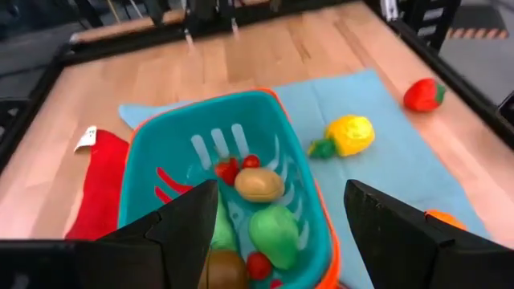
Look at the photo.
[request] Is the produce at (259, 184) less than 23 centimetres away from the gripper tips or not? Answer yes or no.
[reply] yes
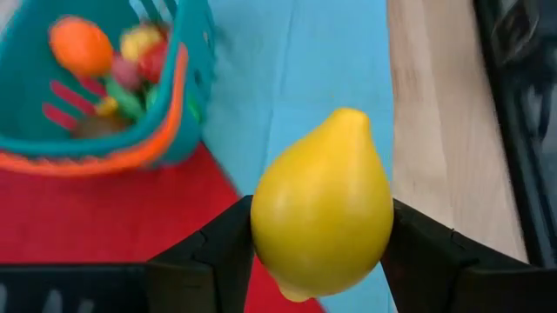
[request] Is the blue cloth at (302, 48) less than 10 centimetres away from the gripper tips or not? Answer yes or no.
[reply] no
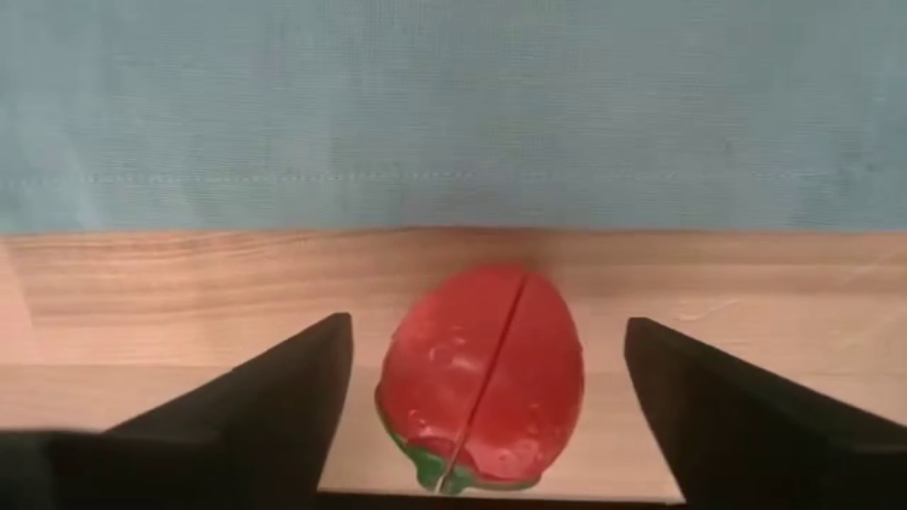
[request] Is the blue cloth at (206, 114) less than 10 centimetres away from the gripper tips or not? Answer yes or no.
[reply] yes
